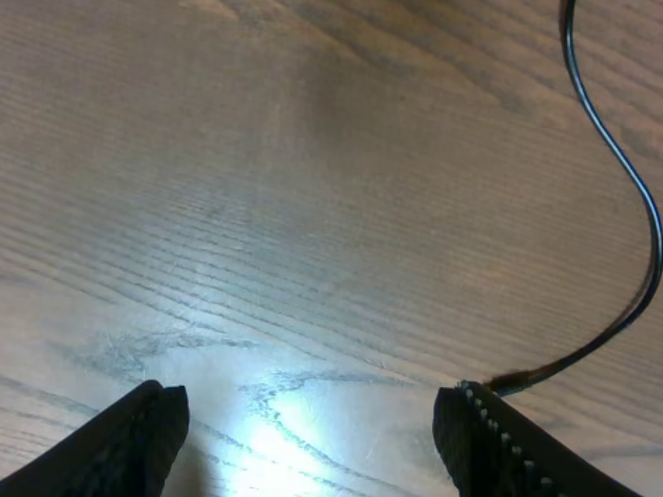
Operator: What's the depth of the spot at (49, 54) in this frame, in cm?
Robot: approximately 24.8 cm
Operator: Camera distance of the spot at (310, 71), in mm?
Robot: approximately 263 mm
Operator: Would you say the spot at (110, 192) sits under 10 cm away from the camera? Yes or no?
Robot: no
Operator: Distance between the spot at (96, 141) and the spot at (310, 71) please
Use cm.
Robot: approximately 13.0 cm
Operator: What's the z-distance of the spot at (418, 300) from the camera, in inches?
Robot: approximately 11.5 in
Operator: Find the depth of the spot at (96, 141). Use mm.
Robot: approximately 258 mm
